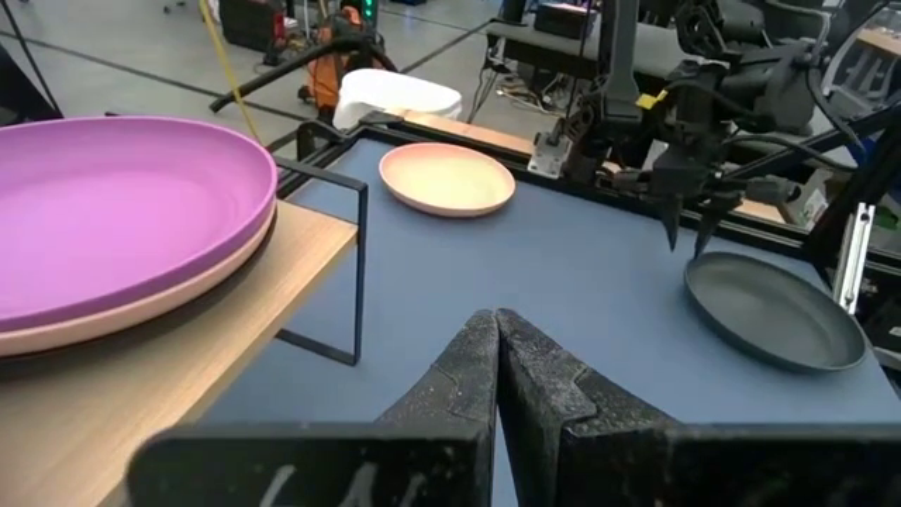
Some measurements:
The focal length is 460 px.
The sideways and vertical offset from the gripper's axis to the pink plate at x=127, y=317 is 135 mm left and 25 mm down.
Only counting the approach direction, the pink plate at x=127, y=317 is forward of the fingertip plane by 58 mm.
